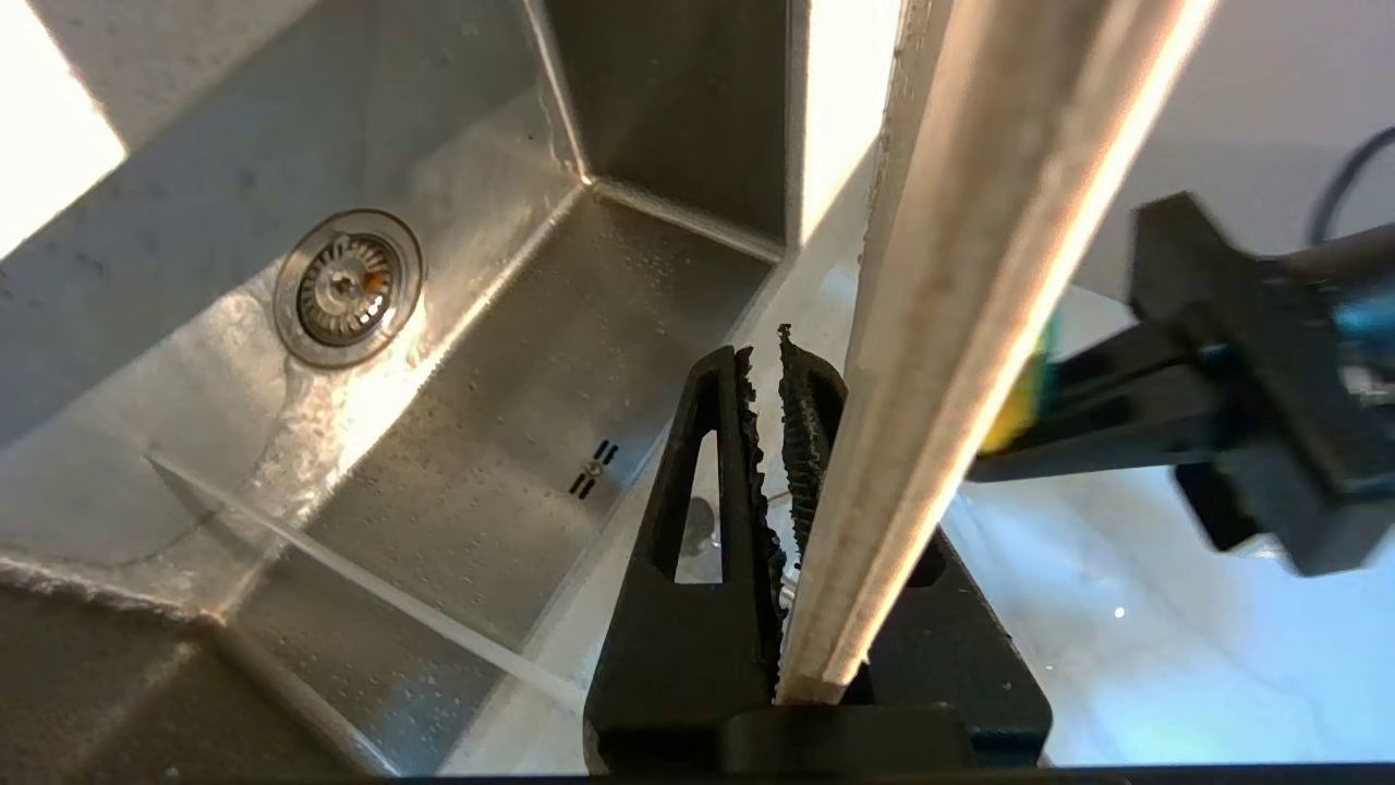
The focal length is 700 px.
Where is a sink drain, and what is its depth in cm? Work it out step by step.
Location: (351, 270)
Edges: (286, 344), (410, 231)
Size in the image = sqrt((410 - 286)^2 + (344 - 231)^2) = 168 px
True size ≈ 11.4 cm
Distance from the camera = focal length * true size / size in the image = 700 * 11.4 / 168 = 47.5 cm
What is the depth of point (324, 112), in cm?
40.7
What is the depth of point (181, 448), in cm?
41.8
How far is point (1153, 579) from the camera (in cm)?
56.2
